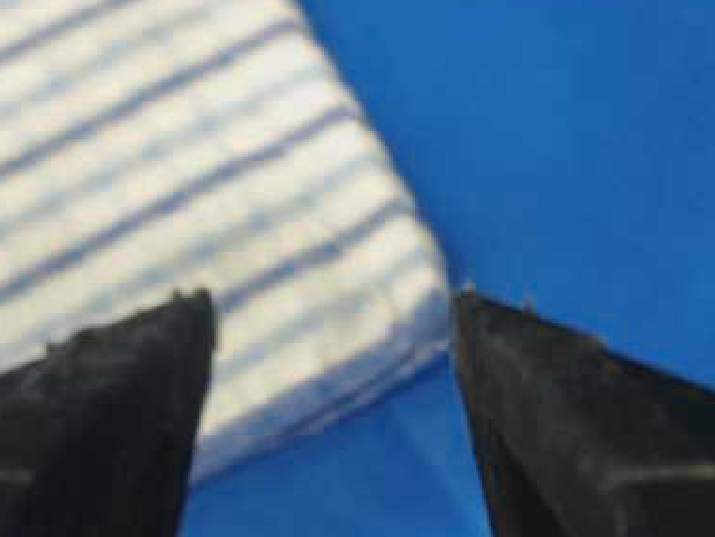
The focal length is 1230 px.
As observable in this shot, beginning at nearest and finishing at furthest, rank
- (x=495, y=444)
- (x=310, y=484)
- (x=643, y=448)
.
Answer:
(x=643, y=448), (x=495, y=444), (x=310, y=484)

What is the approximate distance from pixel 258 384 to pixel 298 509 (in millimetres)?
28

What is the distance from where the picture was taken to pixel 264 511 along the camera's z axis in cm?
26.6

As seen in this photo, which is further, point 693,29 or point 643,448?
point 693,29

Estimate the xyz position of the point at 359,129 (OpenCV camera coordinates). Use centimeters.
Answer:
(0.0, -3.3, 29.1)

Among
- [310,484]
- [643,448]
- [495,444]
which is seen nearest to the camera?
[643,448]

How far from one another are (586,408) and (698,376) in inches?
7.07

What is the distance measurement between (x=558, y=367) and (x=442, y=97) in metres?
0.19

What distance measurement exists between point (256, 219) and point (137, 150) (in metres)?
0.03

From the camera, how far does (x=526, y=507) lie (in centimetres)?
12.7

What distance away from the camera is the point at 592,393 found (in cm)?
10.7

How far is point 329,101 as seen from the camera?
294 mm

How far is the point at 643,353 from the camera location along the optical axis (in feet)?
0.90

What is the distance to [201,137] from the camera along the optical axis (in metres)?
0.29

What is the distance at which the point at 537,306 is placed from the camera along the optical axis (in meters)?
0.28

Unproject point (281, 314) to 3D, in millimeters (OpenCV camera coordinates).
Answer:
(-17, 10, 276)

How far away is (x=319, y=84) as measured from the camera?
29.5 centimetres

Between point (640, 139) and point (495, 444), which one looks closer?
point (495, 444)

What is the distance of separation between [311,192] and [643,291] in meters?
0.08

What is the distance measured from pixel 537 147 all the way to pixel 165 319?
0.17 m

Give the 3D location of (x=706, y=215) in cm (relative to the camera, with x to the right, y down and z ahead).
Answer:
(8.1, -1.2, 28.6)

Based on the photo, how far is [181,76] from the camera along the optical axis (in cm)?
29.8

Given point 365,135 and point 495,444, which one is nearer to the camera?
point 495,444
